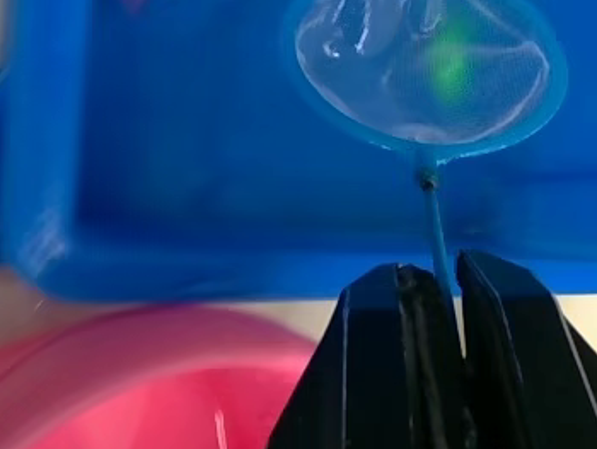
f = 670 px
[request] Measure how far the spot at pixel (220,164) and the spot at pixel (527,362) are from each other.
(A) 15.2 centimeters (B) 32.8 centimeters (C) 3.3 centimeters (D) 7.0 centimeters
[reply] A
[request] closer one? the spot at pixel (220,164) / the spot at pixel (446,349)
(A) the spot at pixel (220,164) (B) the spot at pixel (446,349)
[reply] B
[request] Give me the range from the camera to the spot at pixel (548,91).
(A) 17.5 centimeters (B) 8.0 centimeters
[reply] A
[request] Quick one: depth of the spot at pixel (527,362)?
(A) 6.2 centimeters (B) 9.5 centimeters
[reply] A
